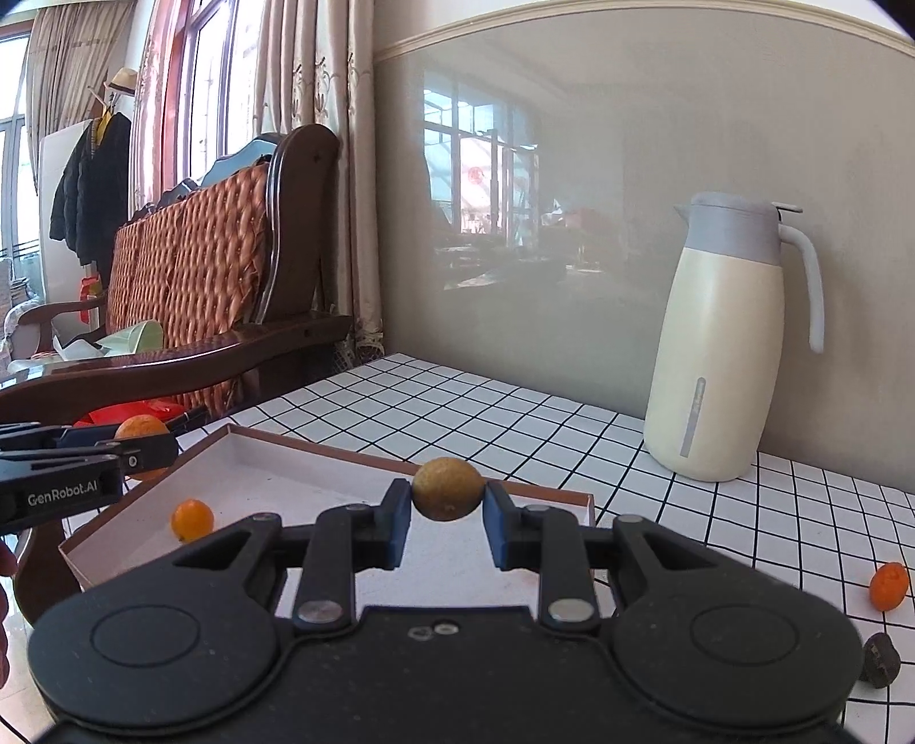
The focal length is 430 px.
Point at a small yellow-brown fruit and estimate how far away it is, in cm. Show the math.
Position in the image: (446, 489)
Opposite edges: (438, 521), (455, 458)
Apparent size = √((455 − 438)² + (521 − 458)²) = 65 px
Actual size ≈ 2.2 cm
Depth = focal length × actual size ÷ apparent size = 430 × 2.2 ÷ 65 = 14.6 cm
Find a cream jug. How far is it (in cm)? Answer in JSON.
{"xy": [723, 344], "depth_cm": 31.8}
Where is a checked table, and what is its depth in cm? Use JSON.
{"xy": [515, 412], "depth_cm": 51.2}
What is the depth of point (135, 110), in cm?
129.1
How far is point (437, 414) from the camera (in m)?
0.508
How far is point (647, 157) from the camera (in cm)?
42.0
